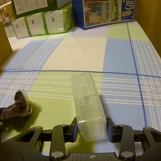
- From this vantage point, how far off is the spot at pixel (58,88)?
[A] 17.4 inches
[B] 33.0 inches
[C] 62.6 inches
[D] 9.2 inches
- D
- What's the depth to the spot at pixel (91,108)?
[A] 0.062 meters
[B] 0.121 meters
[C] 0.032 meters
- B
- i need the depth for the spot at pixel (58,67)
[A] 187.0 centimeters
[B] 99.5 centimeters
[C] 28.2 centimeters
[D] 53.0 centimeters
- C
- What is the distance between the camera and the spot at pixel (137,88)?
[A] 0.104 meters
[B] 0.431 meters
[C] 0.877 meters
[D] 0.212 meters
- D
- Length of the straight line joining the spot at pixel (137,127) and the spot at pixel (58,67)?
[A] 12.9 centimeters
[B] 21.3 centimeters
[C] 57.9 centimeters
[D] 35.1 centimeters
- B
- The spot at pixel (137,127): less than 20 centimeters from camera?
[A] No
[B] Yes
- B
